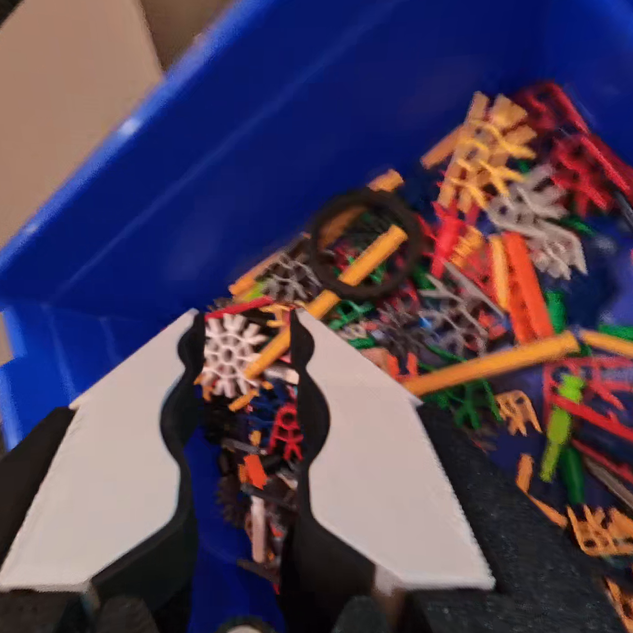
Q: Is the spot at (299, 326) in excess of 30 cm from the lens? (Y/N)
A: N
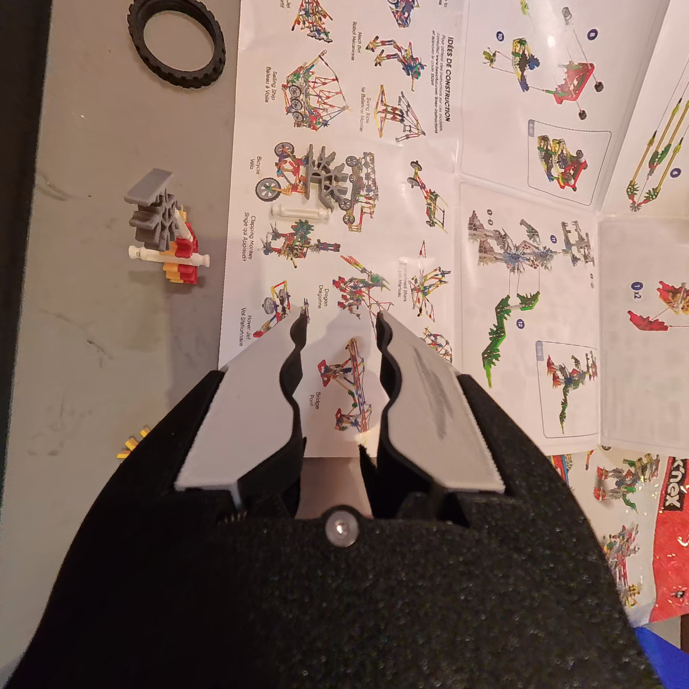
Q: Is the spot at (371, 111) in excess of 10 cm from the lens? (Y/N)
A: Y
